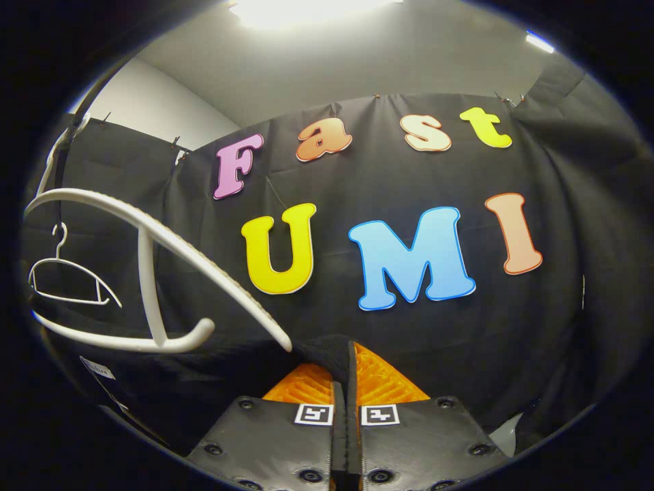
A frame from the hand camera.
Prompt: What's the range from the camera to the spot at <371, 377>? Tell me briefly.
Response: Roughly 8.9 centimeters.

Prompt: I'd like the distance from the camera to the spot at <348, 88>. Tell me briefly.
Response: About 161.4 centimeters.

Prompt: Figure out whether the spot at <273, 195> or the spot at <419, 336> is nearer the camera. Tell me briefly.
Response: Closer: the spot at <419, 336>

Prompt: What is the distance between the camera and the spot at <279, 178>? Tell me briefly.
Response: Depth: 77.7 centimeters.

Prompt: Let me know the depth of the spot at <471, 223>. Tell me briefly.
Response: About 54.8 centimeters from the camera.

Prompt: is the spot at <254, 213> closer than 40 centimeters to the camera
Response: no

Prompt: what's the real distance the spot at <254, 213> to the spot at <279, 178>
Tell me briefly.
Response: 17.8 centimeters

